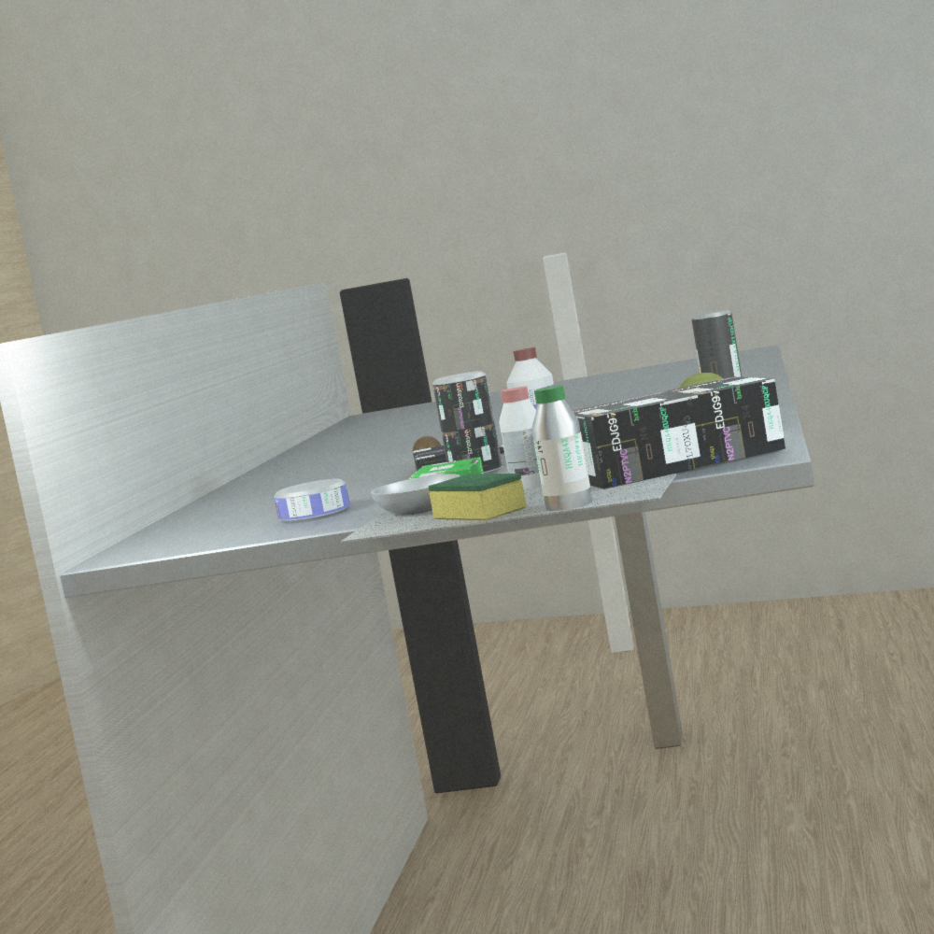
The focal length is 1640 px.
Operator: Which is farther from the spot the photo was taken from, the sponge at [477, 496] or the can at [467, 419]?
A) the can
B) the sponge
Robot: A)
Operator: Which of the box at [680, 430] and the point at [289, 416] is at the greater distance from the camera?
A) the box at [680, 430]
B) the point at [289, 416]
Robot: B)
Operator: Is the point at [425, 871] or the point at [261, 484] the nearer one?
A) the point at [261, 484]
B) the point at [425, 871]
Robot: A)
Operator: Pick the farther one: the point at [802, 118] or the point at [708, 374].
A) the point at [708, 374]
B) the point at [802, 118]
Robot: B)
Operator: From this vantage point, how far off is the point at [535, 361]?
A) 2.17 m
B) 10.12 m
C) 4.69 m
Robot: A)
